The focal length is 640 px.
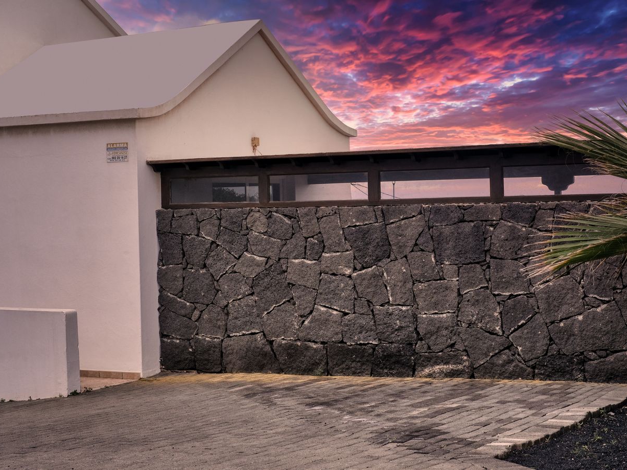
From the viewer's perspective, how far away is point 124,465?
5.29 meters

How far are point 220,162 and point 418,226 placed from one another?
3120 millimetres

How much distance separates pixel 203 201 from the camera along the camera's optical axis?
10.0m

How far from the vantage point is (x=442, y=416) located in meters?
6.39

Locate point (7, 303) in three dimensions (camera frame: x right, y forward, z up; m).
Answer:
(-5.05, 10.60, -1.12)

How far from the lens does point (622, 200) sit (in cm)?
573

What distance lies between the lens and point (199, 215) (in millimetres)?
9779

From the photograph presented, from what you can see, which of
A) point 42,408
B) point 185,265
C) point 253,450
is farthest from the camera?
point 185,265

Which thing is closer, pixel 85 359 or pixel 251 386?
pixel 251 386

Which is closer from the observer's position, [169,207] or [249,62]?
[169,207]

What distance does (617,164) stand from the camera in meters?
5.56

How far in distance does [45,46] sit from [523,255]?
41.0 feet

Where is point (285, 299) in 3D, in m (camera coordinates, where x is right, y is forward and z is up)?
(-0.41, 9.25, -0.93)

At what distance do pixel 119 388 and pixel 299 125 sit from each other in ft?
25.7

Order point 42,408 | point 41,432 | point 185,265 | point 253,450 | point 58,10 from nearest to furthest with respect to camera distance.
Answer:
point 253,450
point 41,432
point 42,408
point 185,265
point 58,10

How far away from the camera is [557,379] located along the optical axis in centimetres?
802

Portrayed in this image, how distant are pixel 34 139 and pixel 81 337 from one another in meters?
3.23

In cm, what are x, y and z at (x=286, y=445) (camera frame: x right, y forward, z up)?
(-23, 562, -184)

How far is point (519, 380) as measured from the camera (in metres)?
8.10

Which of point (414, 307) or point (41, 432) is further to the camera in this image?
point (414, 307)

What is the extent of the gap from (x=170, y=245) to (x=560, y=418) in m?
6.18

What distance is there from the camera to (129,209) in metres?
9.63

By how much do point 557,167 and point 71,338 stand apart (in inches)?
269
